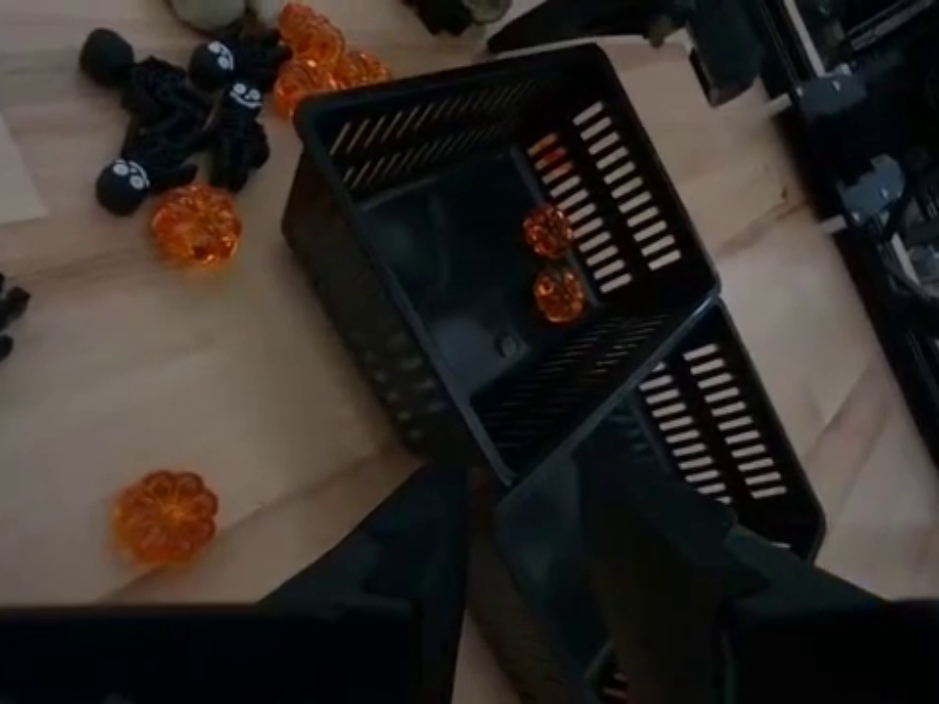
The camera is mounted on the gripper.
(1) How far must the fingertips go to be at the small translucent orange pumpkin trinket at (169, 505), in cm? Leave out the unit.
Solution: 10
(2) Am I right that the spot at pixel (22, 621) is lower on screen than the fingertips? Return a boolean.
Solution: True
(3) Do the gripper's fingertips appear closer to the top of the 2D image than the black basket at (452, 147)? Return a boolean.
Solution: False
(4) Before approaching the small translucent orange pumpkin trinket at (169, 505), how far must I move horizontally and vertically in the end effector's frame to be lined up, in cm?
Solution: 9 to the left and 3 down
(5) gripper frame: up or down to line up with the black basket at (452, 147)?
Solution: up
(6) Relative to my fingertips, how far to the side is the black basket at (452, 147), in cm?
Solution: 2 to the left
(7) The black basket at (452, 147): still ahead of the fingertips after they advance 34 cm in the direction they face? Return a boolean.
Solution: False
